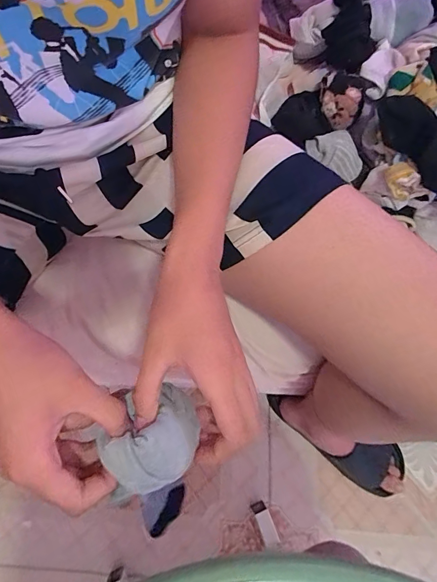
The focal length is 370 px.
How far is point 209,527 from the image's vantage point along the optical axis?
75.4 cm

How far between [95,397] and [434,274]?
270 mm

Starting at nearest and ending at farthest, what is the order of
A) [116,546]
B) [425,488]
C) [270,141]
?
[270,141]
[116,546]
[425,488]

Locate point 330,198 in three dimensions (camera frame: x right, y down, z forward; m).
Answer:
(0.099, -0.085, 0.329)

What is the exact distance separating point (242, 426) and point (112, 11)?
30.4cm

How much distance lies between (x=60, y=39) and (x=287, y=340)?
394mm

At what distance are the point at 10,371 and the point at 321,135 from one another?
1.402 feet

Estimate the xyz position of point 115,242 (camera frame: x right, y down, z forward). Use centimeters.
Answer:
(-13.4, -6.5, 46.2)

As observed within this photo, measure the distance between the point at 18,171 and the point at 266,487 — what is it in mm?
705

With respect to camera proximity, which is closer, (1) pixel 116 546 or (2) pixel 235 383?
(2) pixel 235 383

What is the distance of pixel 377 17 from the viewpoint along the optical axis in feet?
1.548

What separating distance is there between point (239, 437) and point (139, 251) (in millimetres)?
265

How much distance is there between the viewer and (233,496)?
0.775m

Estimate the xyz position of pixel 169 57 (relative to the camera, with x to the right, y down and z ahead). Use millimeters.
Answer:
(-47, -226, 321)

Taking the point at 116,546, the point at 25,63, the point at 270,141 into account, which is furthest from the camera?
the point at 116,546

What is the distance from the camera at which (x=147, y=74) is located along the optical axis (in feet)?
1.012

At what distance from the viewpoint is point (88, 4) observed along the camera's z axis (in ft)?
0.688

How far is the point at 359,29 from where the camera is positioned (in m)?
0.463

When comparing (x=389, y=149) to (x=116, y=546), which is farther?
(x=116, y=546)

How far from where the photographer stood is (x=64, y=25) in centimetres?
23.2

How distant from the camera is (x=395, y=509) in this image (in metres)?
0.788

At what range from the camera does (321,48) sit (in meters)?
0.511
